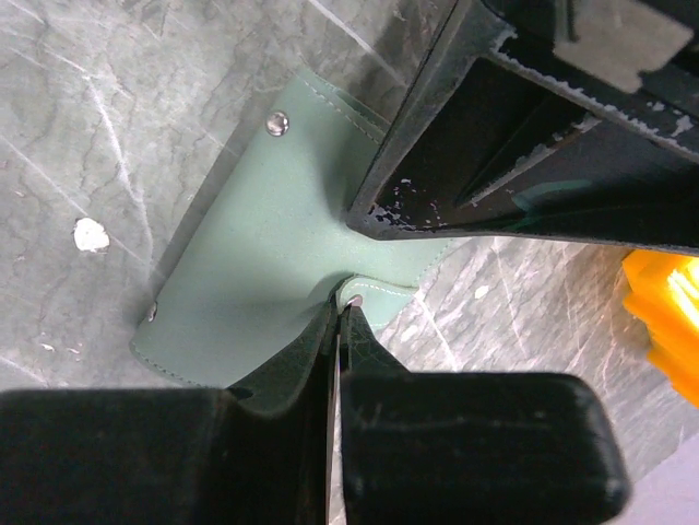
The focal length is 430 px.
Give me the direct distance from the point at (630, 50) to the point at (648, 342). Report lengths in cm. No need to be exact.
approx 34 centimetres
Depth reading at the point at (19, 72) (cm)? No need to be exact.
Approximately 10 centimetres.
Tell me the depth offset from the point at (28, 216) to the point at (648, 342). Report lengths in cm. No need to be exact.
The point at (648, 342) is 19 centimetres farther back.
